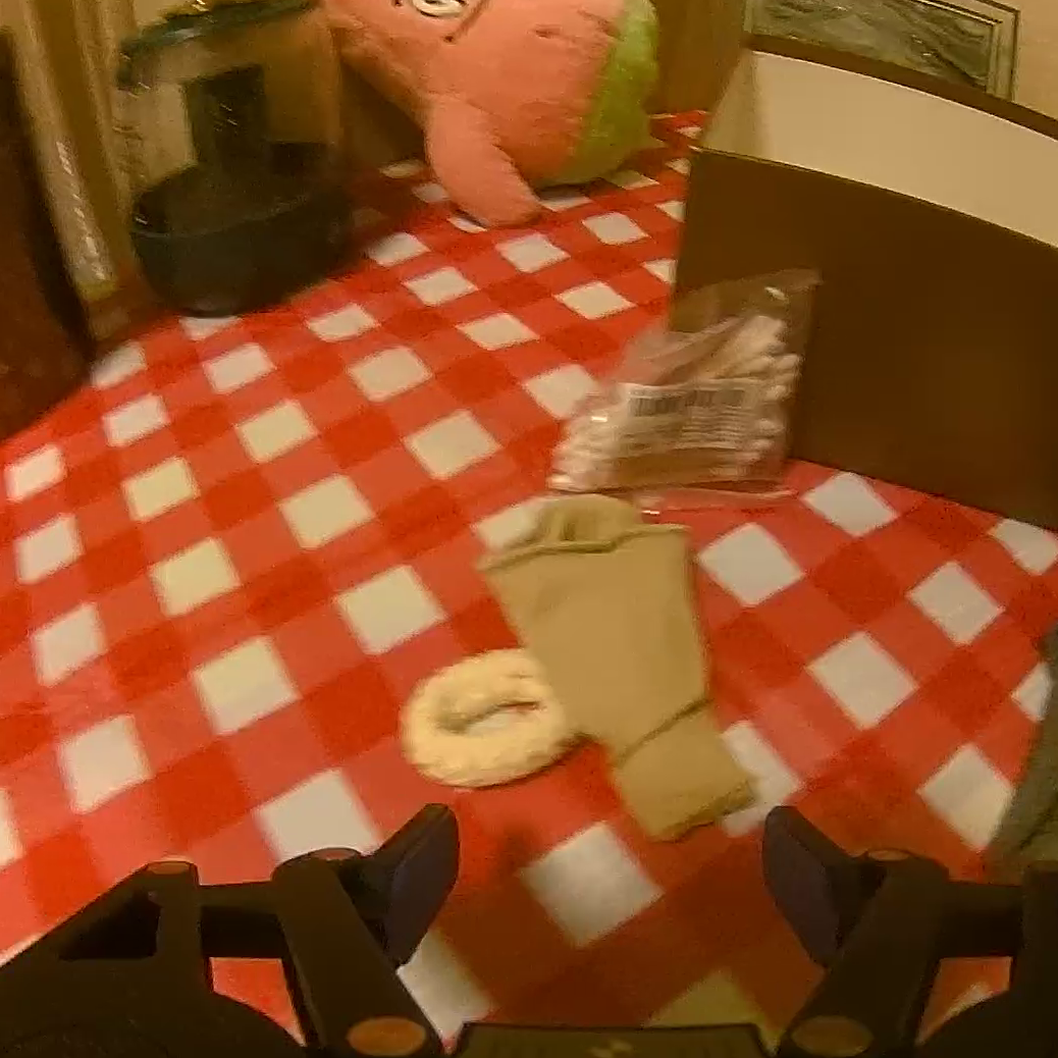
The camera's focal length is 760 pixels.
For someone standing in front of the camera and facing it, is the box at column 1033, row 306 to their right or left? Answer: left
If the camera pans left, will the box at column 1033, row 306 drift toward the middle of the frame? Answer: no
